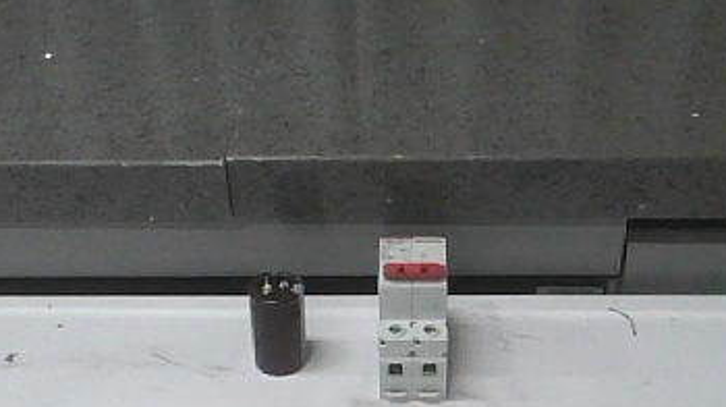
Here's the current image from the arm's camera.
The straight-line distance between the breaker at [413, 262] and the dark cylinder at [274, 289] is eight centimetres.
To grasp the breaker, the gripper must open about three centimetres.
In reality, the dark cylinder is three centimetres wide.
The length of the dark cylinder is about six centimetres.
